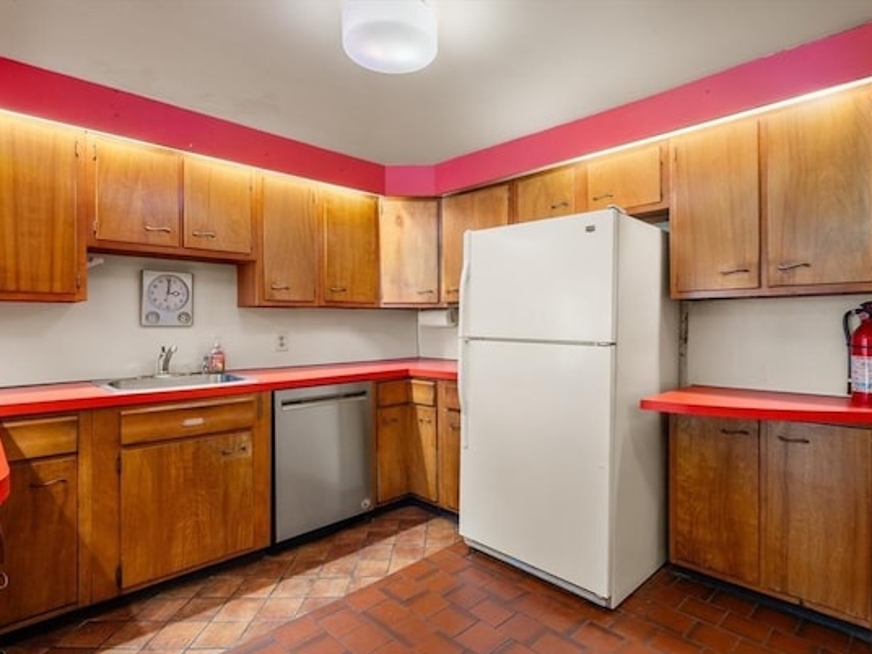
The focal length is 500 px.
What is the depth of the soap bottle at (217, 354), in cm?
297.7
